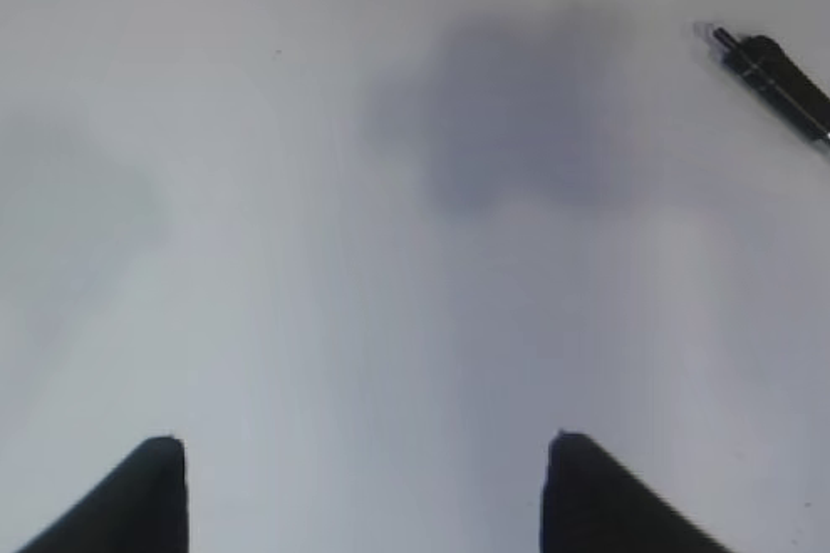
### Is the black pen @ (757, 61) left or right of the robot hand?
Right, that's it.

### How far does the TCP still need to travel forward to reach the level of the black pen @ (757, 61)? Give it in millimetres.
Around 191 millimetres forward.

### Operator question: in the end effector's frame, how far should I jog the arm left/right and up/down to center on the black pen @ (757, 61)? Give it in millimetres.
Go 135 millimetres right and 40 millimetres up.

